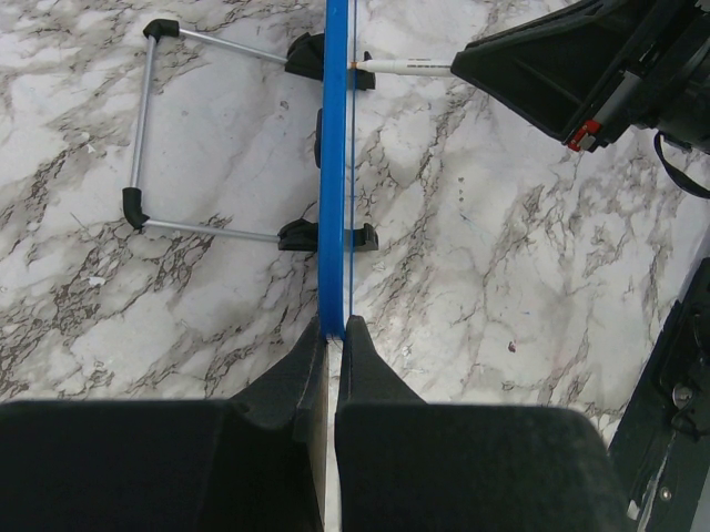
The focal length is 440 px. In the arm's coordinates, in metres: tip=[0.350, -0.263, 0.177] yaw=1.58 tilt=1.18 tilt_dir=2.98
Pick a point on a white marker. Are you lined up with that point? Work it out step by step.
White marker: pixel (403, 67)
Spot straight below the gripper: (258, 358)
Offset right in the image ≈ 0.069 m
Offset up in the image ≈ 0.186 m
Image right, in the arm's axes = (cos(yaw), sin(yaw)) = (cos(1.58), sin(1.58)) = (-0.009, 1.000)
Image up, in the arm's axes = (-sin(yaw), cos(yaw)) = (-1.000, -0.009)
Move = offset right × image right + offset up × image up = 0.069 × (-0.009, 1.000) + 0.186 × (-1.000, -0.009) = (-0.187, 0.067) m
New position = tip + move = (0.350, -0.263) + (-0.187, 0.067) = (0.163, -0.196) m
Length of the move = √((-0.187)² + 0.067²) = 0.199 m
Lined up (within 0.02 m)? 0.199 ≥ 0.02, so no
